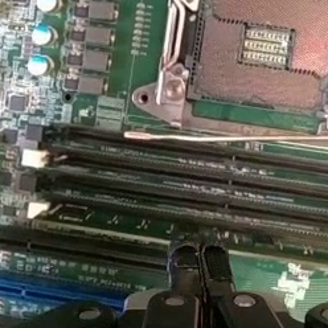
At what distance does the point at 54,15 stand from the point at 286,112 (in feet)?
0.346

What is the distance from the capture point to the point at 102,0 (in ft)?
0.691

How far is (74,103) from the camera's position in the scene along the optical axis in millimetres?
221

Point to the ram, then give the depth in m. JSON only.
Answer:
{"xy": [214, 229], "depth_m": 0.223}

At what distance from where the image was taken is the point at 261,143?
8.56 inches

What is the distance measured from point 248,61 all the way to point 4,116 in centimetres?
10.7

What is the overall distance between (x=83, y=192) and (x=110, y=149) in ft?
0.073

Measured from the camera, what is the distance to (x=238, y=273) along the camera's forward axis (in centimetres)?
22.7

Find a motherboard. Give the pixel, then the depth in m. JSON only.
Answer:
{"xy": [135, 25], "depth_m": 0.215}

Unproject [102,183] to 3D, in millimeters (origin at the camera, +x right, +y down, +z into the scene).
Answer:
(-26, 8, 223)

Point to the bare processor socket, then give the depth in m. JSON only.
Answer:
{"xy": [259, 45], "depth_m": 0.211}

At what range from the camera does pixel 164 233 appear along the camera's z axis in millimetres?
225

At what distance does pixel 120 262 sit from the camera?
22.0 centimetres

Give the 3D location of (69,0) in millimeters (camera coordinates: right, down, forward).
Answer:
(-40, -69, 215)

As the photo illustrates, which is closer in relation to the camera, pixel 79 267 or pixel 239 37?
pixel 239 37

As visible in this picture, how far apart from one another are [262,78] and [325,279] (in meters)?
0.089

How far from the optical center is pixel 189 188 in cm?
22.2

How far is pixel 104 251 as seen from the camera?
0.723ft
